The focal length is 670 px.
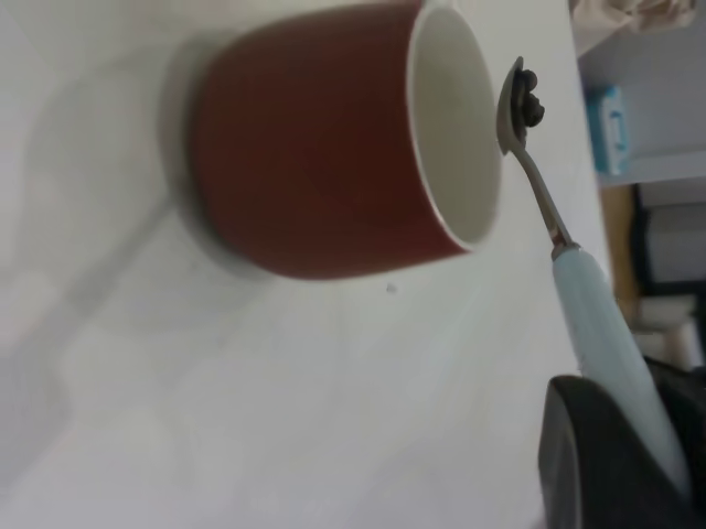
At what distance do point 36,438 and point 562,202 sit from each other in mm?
577

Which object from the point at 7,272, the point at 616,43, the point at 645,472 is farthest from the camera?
the point at 616,43

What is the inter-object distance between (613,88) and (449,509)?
3.915ft

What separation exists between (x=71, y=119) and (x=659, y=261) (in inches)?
106.94

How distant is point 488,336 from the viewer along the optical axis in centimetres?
47.9

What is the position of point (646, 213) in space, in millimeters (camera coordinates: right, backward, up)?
(1124, -2678, 233)

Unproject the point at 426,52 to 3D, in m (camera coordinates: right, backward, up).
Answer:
(0.024, -0.244, 0.079)

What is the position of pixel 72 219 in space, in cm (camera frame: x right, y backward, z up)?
(-8.4, -19.9, 1.5)

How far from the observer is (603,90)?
4.528 ft

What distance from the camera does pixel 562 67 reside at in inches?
27.27

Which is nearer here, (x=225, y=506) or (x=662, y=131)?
(x=225, y=506)

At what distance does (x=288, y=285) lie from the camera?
28.5 cm

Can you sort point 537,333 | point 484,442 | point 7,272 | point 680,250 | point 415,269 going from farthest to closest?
point 680,250
point 537,333
point 484,442
point 415,269
point 7,272

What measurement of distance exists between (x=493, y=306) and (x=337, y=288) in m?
0.207

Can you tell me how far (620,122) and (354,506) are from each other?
127.5 cm

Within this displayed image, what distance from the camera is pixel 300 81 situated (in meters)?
0.211

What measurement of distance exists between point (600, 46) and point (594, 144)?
19.3cm

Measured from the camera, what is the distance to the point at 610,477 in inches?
3.68

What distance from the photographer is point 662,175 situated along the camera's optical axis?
1.412m

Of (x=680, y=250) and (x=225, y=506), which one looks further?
(x=680, y=250)

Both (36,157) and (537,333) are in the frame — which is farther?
(537,333)

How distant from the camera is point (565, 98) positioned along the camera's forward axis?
2.297 feet

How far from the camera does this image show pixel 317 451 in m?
0.294
